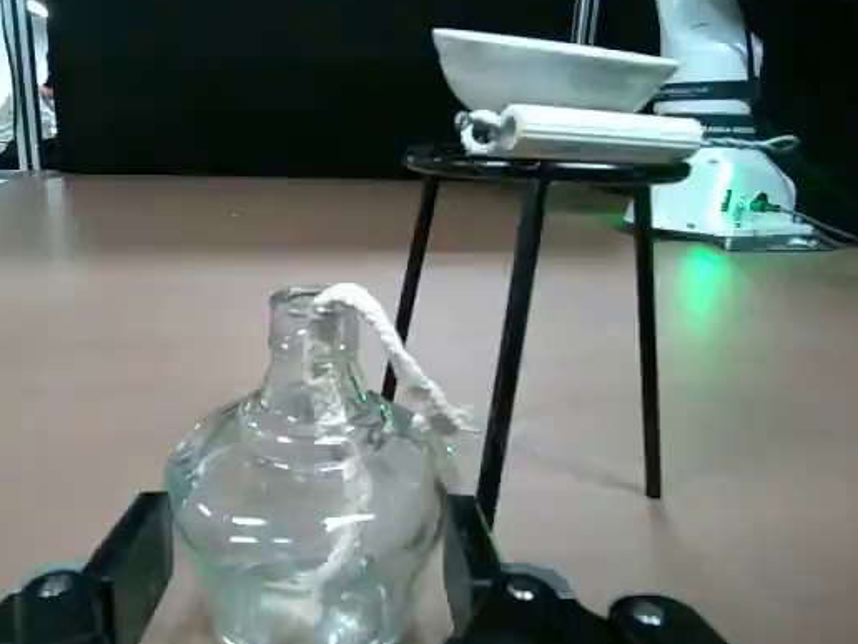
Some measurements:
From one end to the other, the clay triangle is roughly six centimetres.
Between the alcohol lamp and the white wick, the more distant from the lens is the white wick.
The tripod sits eighteen centimetres from the camera.
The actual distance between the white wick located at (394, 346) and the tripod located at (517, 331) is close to four centimetres.
